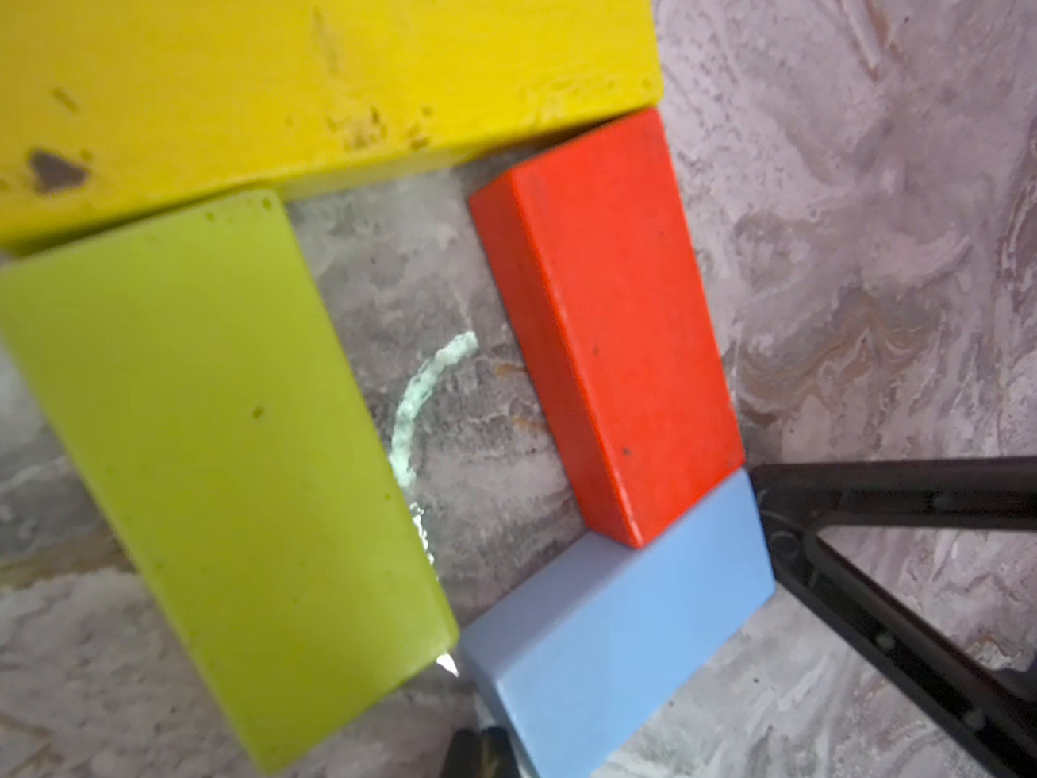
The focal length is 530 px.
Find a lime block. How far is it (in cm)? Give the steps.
Pixel: (218, 475)
Edges: (117, 231), (387, 693)
Size in pixels = √((387 - 117)² + (693 - 231)²) = 535 px
Real size ≈ 6.0 cm
Distance from the camera = focal length · real size / size in pixels = 530 · 6.0 / 535 = 5.9 cm
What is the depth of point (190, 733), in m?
0.08
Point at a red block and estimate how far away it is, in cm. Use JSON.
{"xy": [615, 313], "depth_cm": 8.2}
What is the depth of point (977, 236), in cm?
15.7
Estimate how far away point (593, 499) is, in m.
0.10
